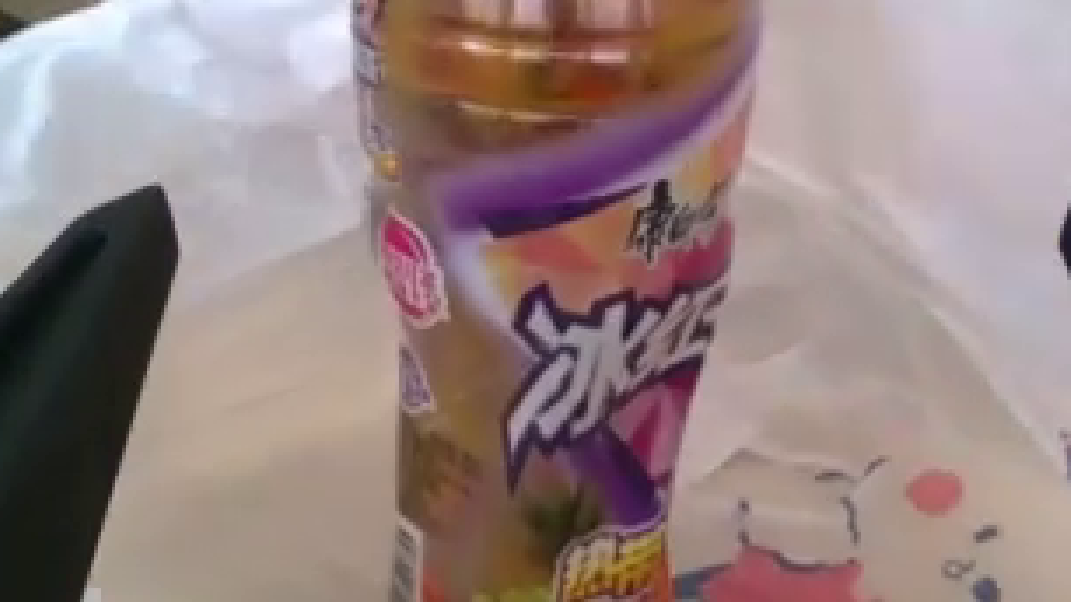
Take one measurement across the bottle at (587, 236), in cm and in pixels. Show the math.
True span: about 5.8 cm
Edge pixels: (372, 236), (729, 236)
Span in pixels = 729 - 372 = 357 px
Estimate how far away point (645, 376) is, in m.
0.191
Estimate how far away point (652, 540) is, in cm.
21.3
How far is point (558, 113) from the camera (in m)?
0.162
